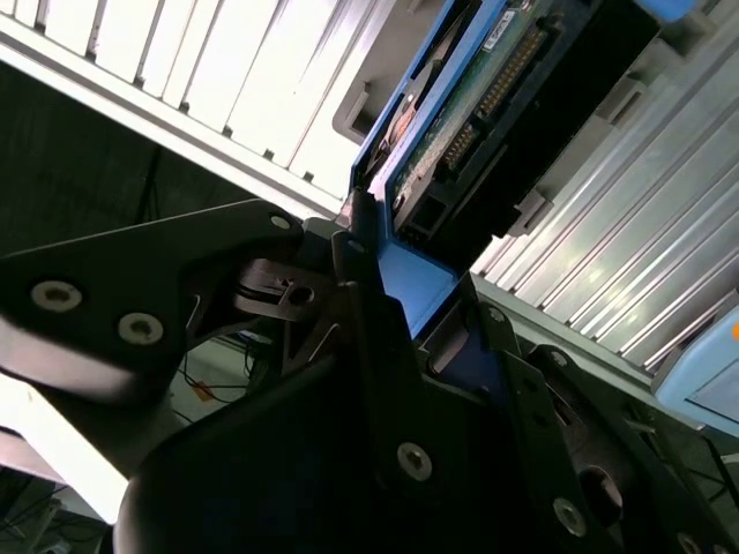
Q1. Compare the depth of the spot at pixel (74, 209) and the green circuit board at pixel (462, 115); which is closer to the camera?
A1. The green circuit board at pixel (462, 115)

Q2. Please determine whether the spot at pixel (512, 80) is closer to the camera than the spot at pixel (299, 127). Reply YES or NO.
A2. YES

Q3. Give me the depth of the spot at pixel (504, 279).
A3. ~46.9 cm

Q4. What is the depth value of the spot at pixel (409, 224)?
A4. ~12.9 cm

